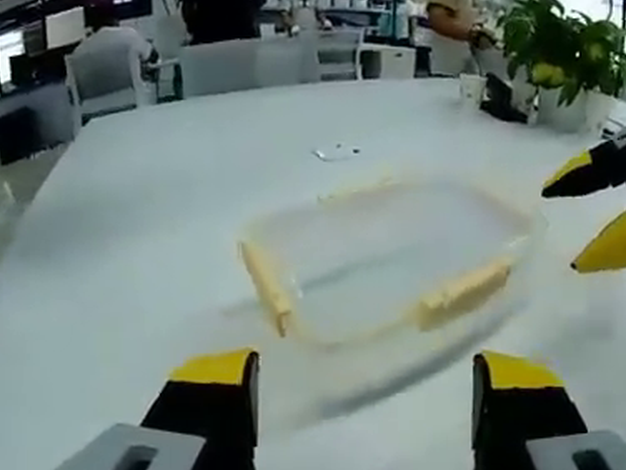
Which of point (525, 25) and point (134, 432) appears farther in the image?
point (525, 25)

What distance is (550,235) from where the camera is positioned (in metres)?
0.31

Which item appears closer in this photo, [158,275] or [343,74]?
[158,275]

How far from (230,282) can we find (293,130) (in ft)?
1.28

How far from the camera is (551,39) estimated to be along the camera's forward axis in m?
0.55

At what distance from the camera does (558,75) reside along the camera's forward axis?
54.7 cm

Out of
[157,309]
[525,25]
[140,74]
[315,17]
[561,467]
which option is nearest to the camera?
[561,467]

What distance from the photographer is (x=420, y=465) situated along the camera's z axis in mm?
150

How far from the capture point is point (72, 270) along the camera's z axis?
28.8 centimetres

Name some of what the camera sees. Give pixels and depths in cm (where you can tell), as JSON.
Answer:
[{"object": "white desk", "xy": [107, 280], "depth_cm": 27.8}, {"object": "potted plant", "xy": [566, 55], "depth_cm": 53.8}, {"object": "clear plastic food container", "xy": [390, 264]}]

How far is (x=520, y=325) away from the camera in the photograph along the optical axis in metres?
0.22

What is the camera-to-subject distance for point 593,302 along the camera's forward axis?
22.3 centimetres

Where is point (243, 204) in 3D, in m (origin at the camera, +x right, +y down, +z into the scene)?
(-0.077, -0.033, 0.385)

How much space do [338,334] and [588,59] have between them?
761mm

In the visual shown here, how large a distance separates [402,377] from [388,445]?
4.8 centimetres

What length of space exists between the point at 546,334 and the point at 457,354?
0.07m

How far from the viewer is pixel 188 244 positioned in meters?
0.32

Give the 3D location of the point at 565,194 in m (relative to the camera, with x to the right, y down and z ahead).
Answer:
(0.183, -0.026, 0.208)
